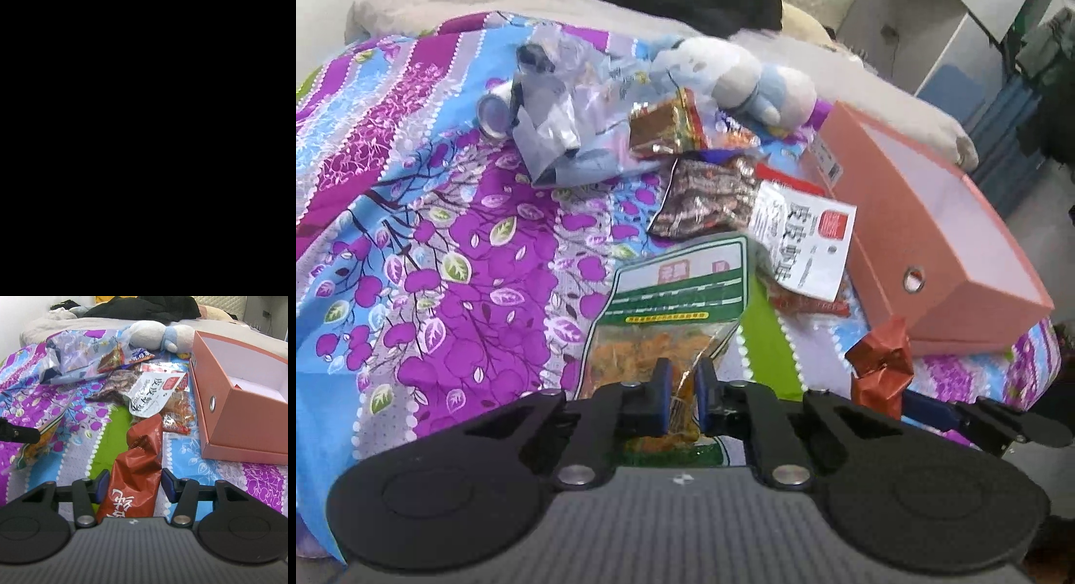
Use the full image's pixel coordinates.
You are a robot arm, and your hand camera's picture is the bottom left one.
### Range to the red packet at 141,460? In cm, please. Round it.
The z-distance from the camera to the red packet at 141,460 is 14 centimetres.

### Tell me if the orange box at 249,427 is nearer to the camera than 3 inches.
No.

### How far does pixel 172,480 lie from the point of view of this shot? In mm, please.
The depth of pixel 172,480 is 113 millimetres.

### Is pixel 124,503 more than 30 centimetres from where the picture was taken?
No.

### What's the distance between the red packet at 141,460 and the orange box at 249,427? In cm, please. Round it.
The distance separating the red packet at 141,460 and the orange box at 249,427 is roughly 15 centimetres.

